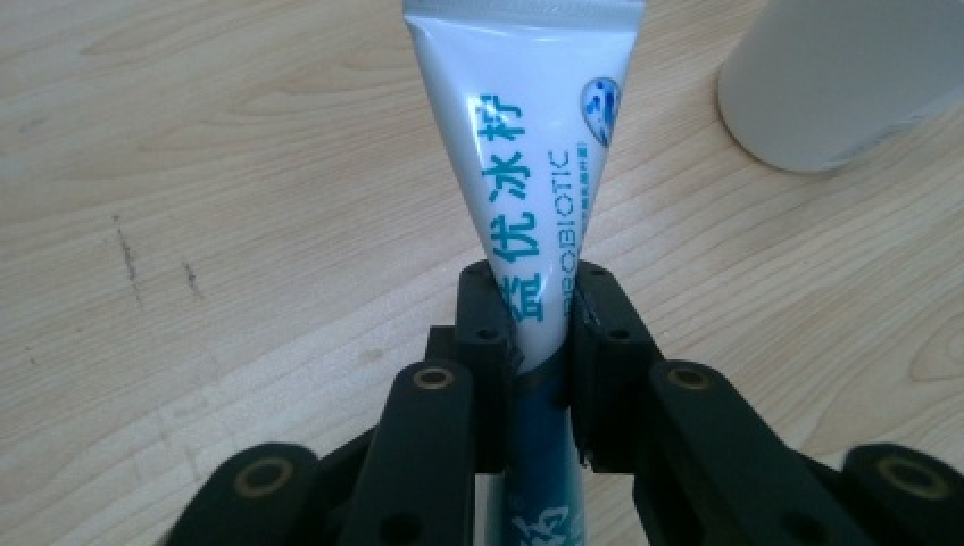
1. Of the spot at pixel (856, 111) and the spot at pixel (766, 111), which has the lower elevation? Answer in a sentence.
Of the spot at pixel (856, 111) and the spot at pixel (766, 111), the spot at pixel (766, 111) is lower.
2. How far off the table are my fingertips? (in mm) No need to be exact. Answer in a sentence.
The fingertips are 84 mm off the table.
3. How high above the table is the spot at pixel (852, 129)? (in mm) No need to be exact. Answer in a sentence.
Relative to the table, the height of the spot at pixel (852, 129) is 40 mm.
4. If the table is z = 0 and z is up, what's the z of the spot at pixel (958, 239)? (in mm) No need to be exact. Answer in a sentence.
Measured up from the table, the spot at pixel (958, 239) is at 0 mm.
